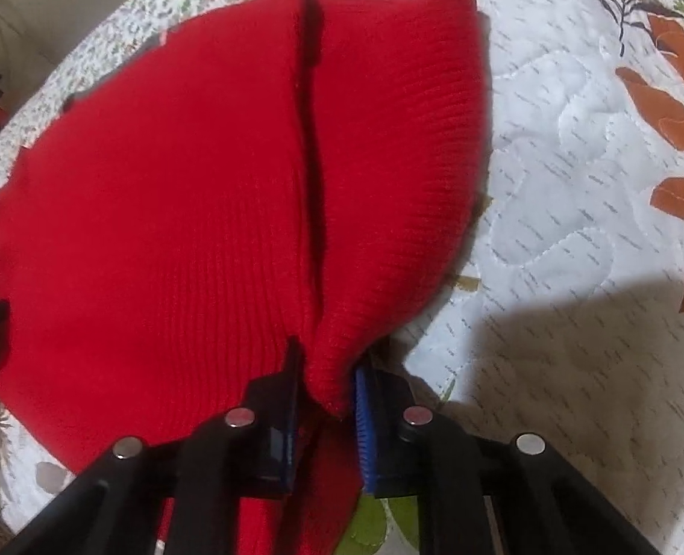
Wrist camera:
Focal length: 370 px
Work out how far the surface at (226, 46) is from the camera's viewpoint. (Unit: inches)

6.2 in.

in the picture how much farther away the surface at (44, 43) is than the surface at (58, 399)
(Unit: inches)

52.3 in.

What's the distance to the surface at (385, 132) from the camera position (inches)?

4.4 in.

